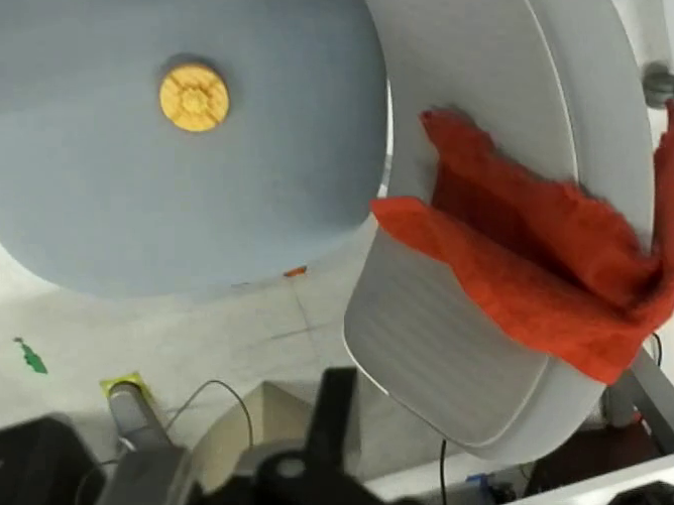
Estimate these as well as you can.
Question: When the yellow disc is moved to the red cloth at x=547, y=259, is the motion up or down in the image?
Answer: down

Question: Quick check: is the yellow disc less than 90mm wide?
Answer: yes

Question: With respect to the camera, is the yellow disc moved farther or closer when it's brought to the red cloth at x=547, y=259?
Answer: closer

Question: The yellow disc is where the red cloth at x=547, y=259 has to end up. Which way does it move, left or right?
Answer: left

